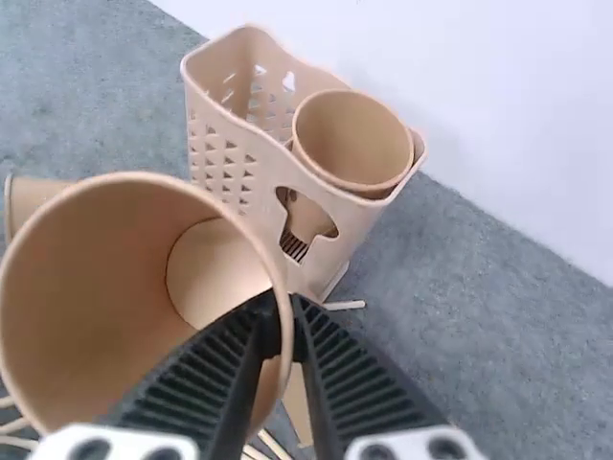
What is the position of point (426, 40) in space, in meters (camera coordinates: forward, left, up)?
(0.394, -0.101, 0.172)

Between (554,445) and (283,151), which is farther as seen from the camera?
(554,445)

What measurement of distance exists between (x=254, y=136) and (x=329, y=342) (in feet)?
0.564

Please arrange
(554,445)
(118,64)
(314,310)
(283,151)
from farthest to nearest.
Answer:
1. (118,64)
2. (554,445)
3. (283,151)
4. (314,310)

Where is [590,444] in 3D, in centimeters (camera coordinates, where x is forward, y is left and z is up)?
(35.9, -23.0, -17.9)

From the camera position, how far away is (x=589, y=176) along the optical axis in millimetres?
404

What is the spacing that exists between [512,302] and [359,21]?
1.004 ft

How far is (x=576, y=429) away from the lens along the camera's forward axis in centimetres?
36.3

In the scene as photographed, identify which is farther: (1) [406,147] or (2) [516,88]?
(2) [516,88]

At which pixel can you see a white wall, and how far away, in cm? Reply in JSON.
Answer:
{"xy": [479, 96], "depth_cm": 40.4}

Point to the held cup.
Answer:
(116,288)

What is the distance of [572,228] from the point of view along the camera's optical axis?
445 millimetres

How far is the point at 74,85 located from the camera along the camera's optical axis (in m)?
0.428

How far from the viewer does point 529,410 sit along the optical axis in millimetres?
362

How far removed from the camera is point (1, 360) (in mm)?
122

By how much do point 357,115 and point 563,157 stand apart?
9.27 inches

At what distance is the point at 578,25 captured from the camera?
1.088 ft

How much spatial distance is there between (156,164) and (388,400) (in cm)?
36.4

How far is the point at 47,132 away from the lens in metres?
0.391
